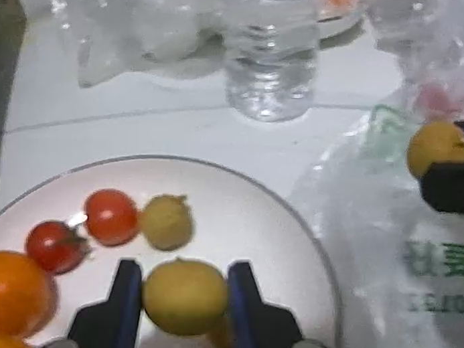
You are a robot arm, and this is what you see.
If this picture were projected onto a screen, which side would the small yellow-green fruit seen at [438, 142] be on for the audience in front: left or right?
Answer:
right
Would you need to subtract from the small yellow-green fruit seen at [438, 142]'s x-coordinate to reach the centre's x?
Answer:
yes
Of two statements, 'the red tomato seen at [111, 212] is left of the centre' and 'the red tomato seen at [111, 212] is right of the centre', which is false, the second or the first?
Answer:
the second
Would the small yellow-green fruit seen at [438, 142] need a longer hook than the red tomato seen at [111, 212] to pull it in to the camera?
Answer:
no
